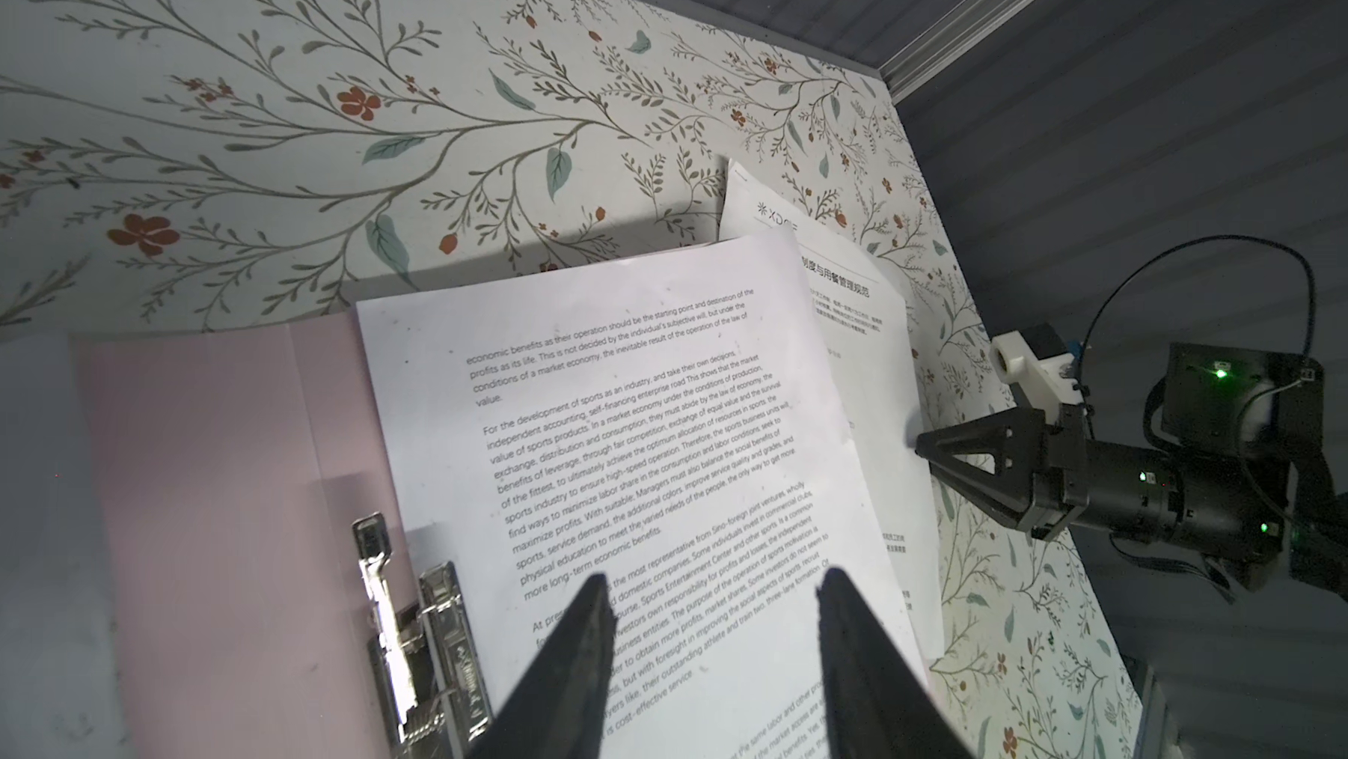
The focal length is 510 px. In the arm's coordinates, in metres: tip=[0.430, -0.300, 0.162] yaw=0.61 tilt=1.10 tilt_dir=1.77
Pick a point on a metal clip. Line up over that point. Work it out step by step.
Metal clip: pixel (422, 645)
Going straight down, the gripper lands at: (488, 605)
Gap right in the picture ~ -0.020 m
Gap up in the picture ~ -0.011 m
Picture right, in the arm's axes = (cos(yaw), sin(yaw)) = (cos(0.61), sin(0.61)) = (0.820, 0.573)
Picture up, in the arm's axes = (-sin(yaw), cos(yaw)) = (-0.573, 0.820)
Move = gap right * picture right + gap up * picture up = -0.020 * (0.820, 0.573) + (-0.011) * (-0.573, 0.820) = (-0.010, -0.020) m
Target = tip + move = (0.430, -0.300) + (-0.010, -0.020) = (0.420, -0.320) m
Length of the move = sqrt((-0.010)**2 + (-0.020)**2) = 0.022 m
Already lined up (within 0.02 m)? 0.022 >= 0.02, so no
